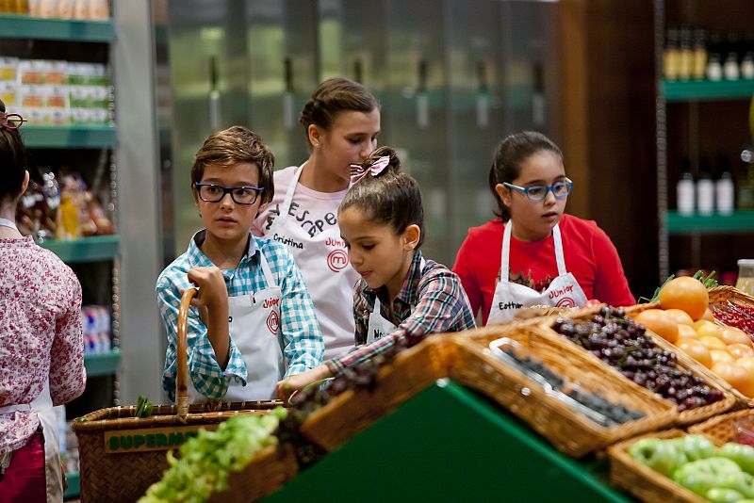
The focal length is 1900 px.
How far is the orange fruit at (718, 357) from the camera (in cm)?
461.3
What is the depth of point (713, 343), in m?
4.760
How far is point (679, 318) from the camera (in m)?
4.833
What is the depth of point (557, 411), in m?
3.262
